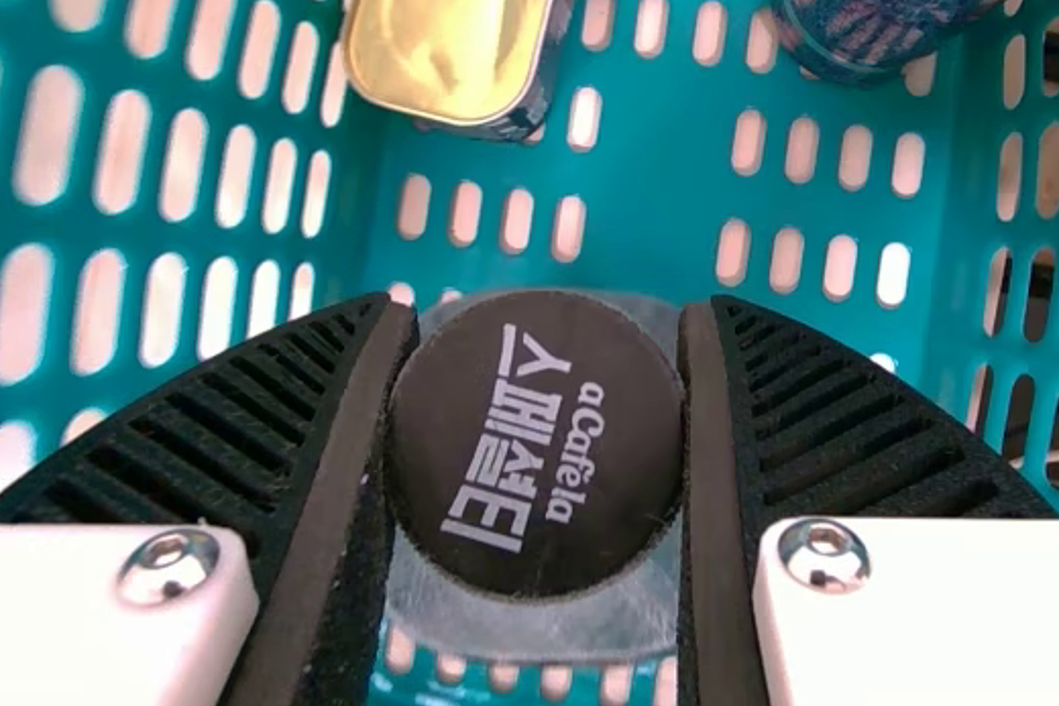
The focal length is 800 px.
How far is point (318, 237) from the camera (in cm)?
24.2
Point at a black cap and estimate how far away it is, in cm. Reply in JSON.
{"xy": [534, 416], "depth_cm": 9.8}
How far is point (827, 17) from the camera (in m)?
0.22
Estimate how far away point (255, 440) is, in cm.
8.8
